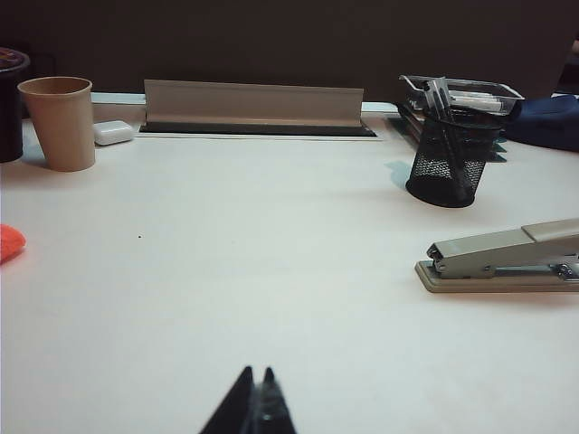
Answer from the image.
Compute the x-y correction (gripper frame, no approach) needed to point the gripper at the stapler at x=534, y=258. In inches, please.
8.2 to the right, 4.7 down
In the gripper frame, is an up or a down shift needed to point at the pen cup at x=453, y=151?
down
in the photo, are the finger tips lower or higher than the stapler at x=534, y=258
lower
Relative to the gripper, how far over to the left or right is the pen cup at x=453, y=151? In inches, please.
7.1 to the right
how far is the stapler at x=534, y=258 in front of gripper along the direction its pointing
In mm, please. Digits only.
227
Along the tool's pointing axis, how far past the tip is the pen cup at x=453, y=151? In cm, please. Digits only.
37.9
